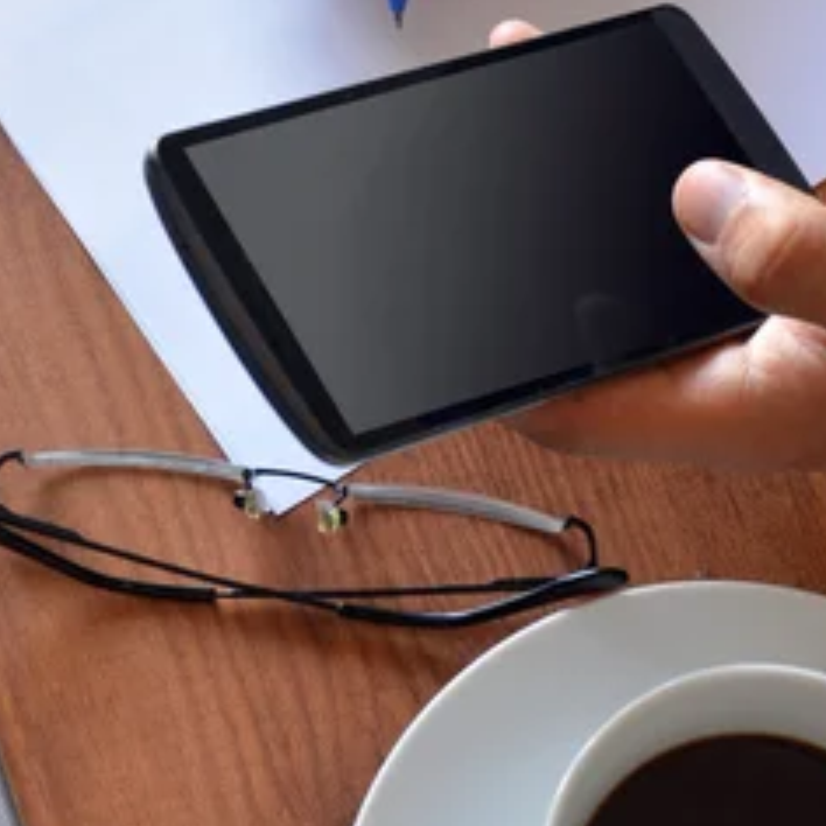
1. What depth would a depth sensor at the camera report for the black smartphone at <463, 232>?
Looks like 26.8 inches.
2. Camera distance of the eyeglasses?
26.9 inches from the camera.
3. Find the real distance, not the image one, between the black smartphone at <463, 232> and the eyeglasses at <257, 502>.
Roughly 2.7 inches.
4. How far from the camera would you say point <64, 575> is?
About 26.7 inches from the camera.
5. Estimate the distance between the camera and point <330, 12>.
Around 28.5 inches.
6. Is point <229, 533> out past 36 inches from the camera?
no
7. what is distance of point <397, 421> to the camera
26.0 inches.
